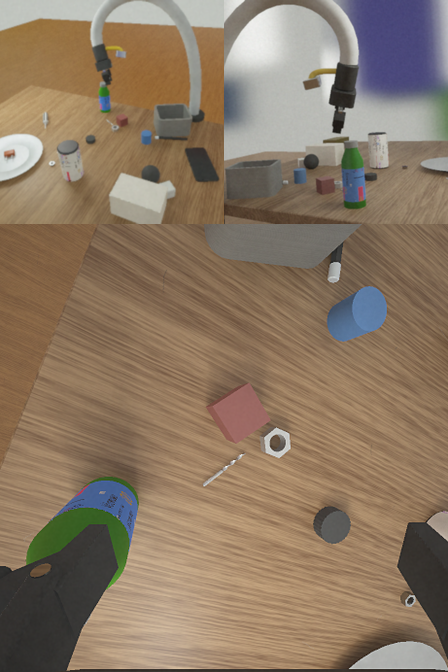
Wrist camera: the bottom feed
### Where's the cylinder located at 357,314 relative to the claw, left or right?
right

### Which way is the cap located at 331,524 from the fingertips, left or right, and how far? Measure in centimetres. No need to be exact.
8 centimetres right

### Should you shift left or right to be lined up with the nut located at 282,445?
right

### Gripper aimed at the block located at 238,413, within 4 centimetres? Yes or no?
yes

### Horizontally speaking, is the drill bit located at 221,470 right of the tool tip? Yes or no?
no

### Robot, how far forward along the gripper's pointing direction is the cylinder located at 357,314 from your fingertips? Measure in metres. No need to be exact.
~0.20 metres

